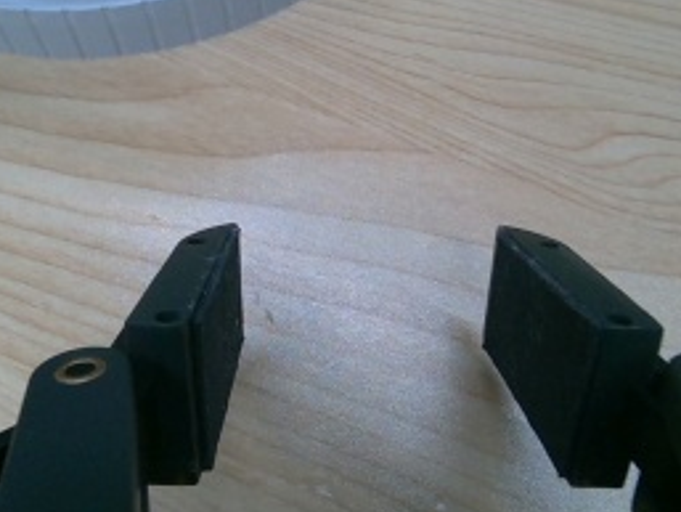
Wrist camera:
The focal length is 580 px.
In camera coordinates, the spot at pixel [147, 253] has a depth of 12.4 cm.
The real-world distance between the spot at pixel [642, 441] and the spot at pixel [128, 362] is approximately 6.3 cm.
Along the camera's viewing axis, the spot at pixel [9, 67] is 15.2 cm out.
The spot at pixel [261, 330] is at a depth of 11.6 cm.
